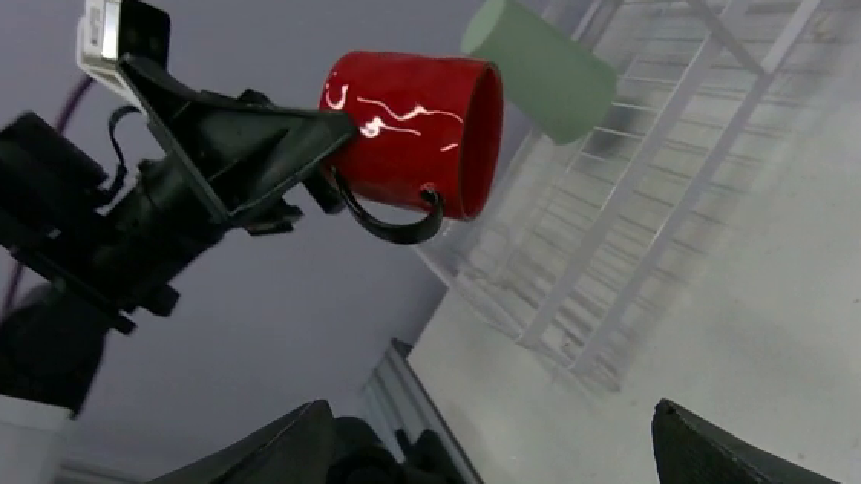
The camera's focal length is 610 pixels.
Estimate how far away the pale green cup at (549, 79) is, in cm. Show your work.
True span: about 14.3 cm
Edge pixels: (471, 21), (601, 118)
Span in the image = sqrt((601 - 471)^2 + (118 - 21)^2) = 162 px
Distance = focal length * true span / span in the image = 610 * 14.3 / 162 = 53.8 cm
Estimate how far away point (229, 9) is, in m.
0.582
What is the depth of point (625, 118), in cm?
59.9
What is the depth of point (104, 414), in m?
0.700
